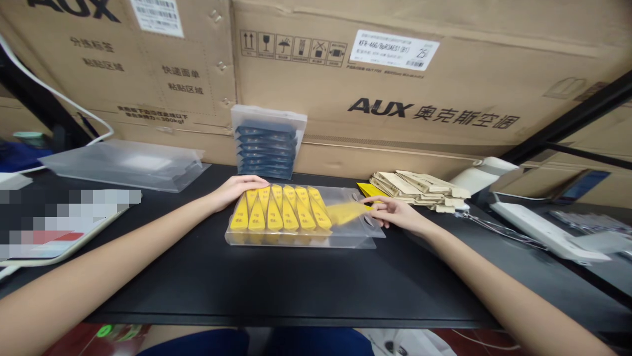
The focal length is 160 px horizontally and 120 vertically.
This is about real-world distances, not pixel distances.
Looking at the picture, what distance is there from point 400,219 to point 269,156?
1.068 ft

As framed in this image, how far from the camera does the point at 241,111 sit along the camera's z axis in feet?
0.917

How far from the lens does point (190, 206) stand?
0.221 metres

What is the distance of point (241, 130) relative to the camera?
308 millimetres

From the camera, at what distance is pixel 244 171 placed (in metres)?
0.401

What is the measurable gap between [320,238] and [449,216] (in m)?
0.390

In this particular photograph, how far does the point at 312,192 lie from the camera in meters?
0.327

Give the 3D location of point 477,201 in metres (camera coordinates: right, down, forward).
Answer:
(0.496, 0.096, 0.562)

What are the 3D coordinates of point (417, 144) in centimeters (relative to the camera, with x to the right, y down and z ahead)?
(25.6, -11.3, 44.4)

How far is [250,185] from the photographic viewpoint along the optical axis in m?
0.284

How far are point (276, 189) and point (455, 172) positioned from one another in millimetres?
564

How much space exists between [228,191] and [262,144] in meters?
0.160

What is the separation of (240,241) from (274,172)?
0.778 feet

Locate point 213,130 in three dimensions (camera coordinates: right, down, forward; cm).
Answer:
(-25.1, -15.3, 35.5)

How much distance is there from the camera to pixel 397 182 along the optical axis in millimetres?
460

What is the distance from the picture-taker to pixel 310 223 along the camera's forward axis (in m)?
0.252

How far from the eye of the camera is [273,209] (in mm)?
260
